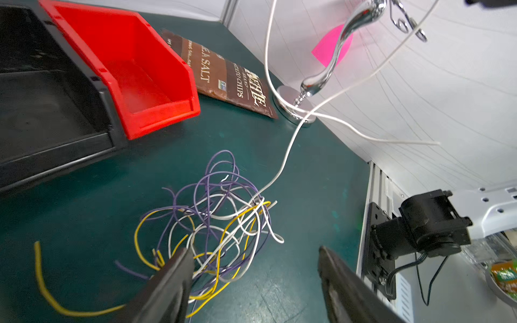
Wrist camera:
Input: If the gripper stays where it is, which is farther from its fingertips, the brown packet at pixel column 225, row 81 or the black bin at pixel column 62, row 130?
Output: brown packet
Input: Is the gripper's fingertip position past the red plastic bin at pixel column 148, row 77 after moving 590 millimetres forward? Return a boolean.
Output: True
Input: Considering only the vertical axis of the image, is the red plastic bin at pixel column 148, row 77 down or up from the black bin at pixel column 62, row 130?
Output: up
Input: Imagine someone sliding the red plastic bin at pixel column 148, row 77 over to the black bin at pixel column 62, row 130. Right or left, in the image?
Output: left
